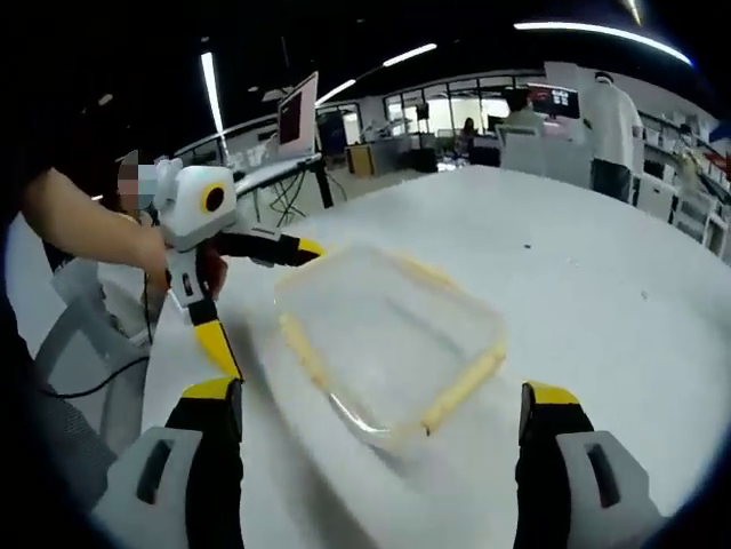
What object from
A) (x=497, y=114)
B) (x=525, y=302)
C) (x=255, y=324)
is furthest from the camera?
(x=497, y=114)

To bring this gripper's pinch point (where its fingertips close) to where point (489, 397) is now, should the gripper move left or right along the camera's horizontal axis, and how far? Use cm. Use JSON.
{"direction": "right", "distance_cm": 7.8}

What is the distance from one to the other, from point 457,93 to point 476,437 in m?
5.467

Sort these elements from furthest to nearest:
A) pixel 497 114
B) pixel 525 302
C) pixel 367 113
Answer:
pixel 367 113 → pixel 497 114 → pixel 525 302

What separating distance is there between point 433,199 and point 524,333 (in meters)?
0.450

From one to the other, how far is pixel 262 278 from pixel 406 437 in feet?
1.101

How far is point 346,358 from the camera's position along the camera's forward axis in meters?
0.217

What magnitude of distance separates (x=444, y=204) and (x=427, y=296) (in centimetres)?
34.2

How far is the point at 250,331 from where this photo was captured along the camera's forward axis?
27.1 cm

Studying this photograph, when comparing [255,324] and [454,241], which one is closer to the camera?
[255,324]

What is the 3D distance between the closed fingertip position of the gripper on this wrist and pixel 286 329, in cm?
7.7

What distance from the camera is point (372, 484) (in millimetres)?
118

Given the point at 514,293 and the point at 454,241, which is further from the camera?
the point at 454,241

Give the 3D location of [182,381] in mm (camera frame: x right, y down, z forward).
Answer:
(-236, 127, 208)

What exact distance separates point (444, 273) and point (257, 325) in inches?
9.78

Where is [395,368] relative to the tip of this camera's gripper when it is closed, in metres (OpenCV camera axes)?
(0.007, 0.023, 0.072)

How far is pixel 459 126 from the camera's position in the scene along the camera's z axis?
3.922m

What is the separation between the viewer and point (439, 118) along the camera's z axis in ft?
13.323

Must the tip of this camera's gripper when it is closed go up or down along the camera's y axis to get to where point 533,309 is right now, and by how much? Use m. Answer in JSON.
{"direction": "up", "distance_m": 0.022}

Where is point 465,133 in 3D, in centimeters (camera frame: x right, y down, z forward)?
(174.7, -276.9, 381.2)

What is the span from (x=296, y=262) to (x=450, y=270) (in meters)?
0.191

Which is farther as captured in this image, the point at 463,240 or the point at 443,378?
the point at 463,240

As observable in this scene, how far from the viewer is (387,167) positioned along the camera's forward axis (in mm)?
4392

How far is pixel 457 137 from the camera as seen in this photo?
3.934 meters

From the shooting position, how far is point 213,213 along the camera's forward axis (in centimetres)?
17.0

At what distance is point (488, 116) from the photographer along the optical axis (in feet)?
11.348

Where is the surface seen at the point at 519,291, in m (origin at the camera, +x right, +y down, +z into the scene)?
(0.169, 0.015, 0.247)
